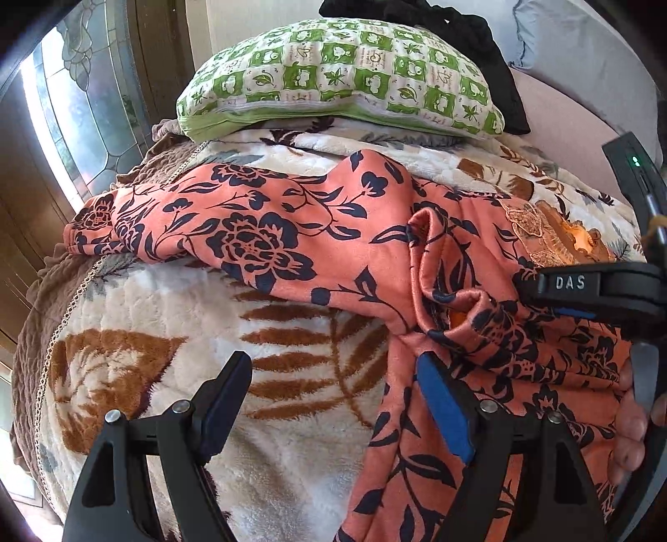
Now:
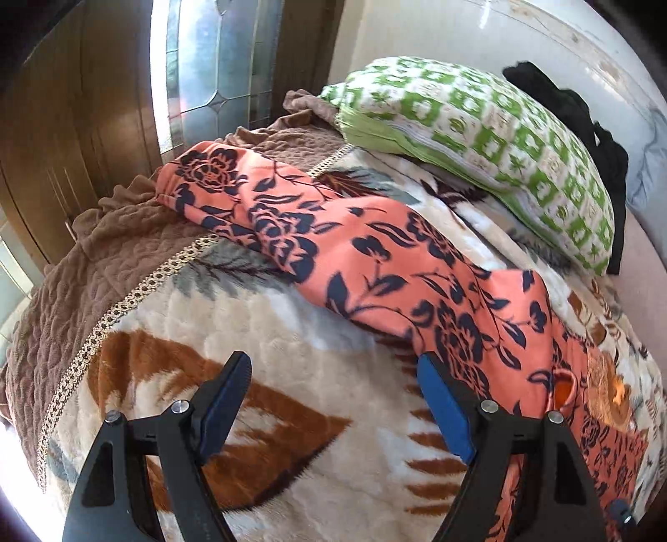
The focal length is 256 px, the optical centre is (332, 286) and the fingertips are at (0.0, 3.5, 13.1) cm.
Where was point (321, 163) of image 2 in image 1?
[177, 169]
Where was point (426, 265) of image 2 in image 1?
[226, 195]
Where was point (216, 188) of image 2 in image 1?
[102, 225]
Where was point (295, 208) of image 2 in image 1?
[142, 210]
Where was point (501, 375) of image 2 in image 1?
[334, 251]
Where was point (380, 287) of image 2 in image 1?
[173, 226]
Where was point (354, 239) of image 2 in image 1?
[165, 207]
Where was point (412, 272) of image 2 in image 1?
[209, 206]
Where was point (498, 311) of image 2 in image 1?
[332, 200]
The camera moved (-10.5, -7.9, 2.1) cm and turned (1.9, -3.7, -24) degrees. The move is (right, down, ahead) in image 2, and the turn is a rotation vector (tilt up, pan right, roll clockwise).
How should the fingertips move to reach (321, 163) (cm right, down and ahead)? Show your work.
Match in image 1: (177, 169)
Lens distortion: too large to triangulate
Depth by eye ≈ 28.7 cm
Right of the camera ≈ -1.4 cm
Down from the camera ≈ -15.0 cm
From the fingertips = (right, down, depth) - fingertips = (-1.4, -15.0, 28.7) - (0.0, 3.5, 13.1) = (-1.4, -18.5, 15.6) cm
Between the fingers? no
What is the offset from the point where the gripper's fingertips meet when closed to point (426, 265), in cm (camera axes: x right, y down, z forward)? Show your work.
Match in image 1: (226, 195)
Lens distortion: too large to triangulate
Depth by eye ≈ 17.4 cm
Right of the camera ≈ 6.7 cm
Down from the camera ≈ -1.5 cm
From the fingertips = (right, down, depth) - fingertips = (6.7, -1.5, 17.4) - (0.0, 3.5, 13.1) = (6.7, -5.0, 4.3) cm
Between the fingers? no
